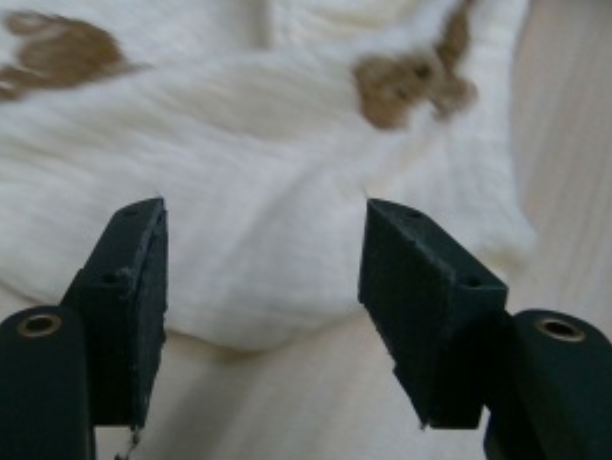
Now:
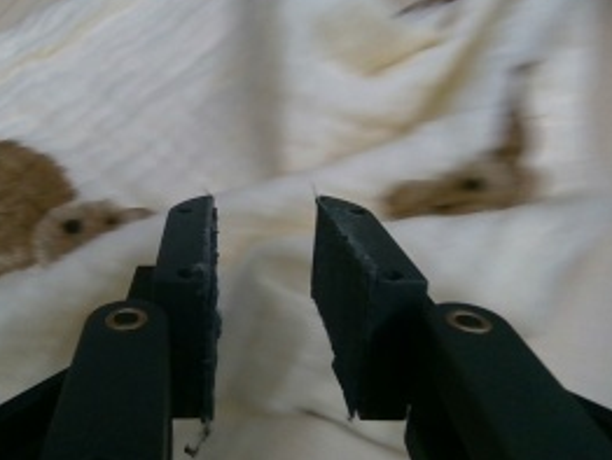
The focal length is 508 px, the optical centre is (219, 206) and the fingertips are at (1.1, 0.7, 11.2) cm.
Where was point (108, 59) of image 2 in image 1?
out of view
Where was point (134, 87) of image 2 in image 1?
out of view
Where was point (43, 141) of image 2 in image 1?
[103, 24]
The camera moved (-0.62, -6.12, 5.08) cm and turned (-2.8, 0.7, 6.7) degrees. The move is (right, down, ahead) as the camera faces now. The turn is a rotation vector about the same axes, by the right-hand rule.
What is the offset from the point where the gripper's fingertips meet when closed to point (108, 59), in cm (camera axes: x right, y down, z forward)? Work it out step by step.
Same point in image 1: out of view, so can't triangulate
Depth by eye ≈ 18.2 cm
Right of the camera = (x - centre x) · depth / focal length = (108 - 219) · 18.2 / 508 = -4.0 cm
Down from the camera = (y - centre y) · depth / focal length = (59 - 206) · 18.2 / 508 = -5.3 cm
From the fingertips = (right, down, depth) - fingertips = (-4.0, -5.3, 18.2) - (1.1, 0.7, 11.2) = (-5.1, -6.0, 7.0) cm
Between the fingers? no
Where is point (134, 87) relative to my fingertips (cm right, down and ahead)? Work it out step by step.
Same point in image 1: out of view, so can't triangulate
Depth by eye ≈ 17.5 cm
Right of the camera = (x - centre x) · depth / focal length = (134 - 219) · 17.5 / 508 = -2.9 cm
Down from the camera = (y - centre y) · depth / focal length = (87 - 206) · 17.5 / 508 = -4.1 cm
From the fingertips = (right, down, depth) - fingertips = (-2.9, -4.1, 17.5) - (1.1, 0.7, 11.2) = (-4.0, -4.8, 6.3) cm
Between the fingers? no
